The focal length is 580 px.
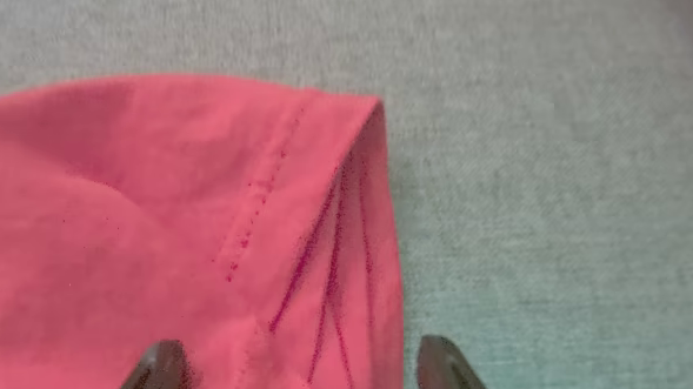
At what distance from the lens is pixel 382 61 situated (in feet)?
0.52

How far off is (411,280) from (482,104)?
51mm

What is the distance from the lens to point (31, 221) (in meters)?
0.11

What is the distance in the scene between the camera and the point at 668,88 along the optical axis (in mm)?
154

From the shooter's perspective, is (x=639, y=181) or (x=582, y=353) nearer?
(x=582, y=353)

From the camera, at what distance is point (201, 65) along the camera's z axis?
0.16 metres

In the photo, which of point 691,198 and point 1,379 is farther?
point 691,198

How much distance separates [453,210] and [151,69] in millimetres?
86

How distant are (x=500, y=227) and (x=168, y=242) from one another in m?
0.07

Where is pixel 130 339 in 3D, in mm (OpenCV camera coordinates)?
(-40, 27, 102)

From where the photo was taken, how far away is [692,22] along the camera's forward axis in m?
0.17

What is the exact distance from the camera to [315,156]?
0.12 meters

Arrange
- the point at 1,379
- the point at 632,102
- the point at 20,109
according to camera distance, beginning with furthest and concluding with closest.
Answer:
the point at 632,102, the point at 20,109, the point at 1,379

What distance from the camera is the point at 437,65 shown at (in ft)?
0.52

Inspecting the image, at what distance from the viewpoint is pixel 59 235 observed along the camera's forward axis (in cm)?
10.6

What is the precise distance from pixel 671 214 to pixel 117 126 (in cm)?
12.1

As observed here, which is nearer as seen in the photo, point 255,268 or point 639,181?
point 255,268

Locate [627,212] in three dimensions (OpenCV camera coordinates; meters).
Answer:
(0.061, 0.004, 0.134)

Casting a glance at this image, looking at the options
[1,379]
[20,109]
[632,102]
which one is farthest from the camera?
[632,102]

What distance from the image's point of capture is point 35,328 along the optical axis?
102mm

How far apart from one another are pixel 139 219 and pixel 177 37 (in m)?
0.07

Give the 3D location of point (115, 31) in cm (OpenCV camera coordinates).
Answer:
(-6.3, -4.4, 16.4)

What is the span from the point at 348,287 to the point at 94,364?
51 mm
